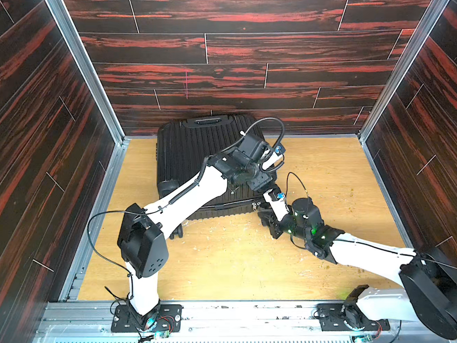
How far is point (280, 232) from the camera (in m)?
0.772
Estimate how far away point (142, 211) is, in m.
0.480
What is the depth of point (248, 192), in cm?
83.5
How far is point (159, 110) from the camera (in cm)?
112.9
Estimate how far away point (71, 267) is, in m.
0.892
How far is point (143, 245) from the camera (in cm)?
46.0
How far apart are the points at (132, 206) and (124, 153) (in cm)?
77.9
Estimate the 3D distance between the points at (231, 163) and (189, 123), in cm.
46.7
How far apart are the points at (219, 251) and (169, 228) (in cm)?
44.7
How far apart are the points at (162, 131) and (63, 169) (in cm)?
35.2
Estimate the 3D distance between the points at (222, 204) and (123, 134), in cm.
70.5
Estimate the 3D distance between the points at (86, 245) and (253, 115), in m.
0.842
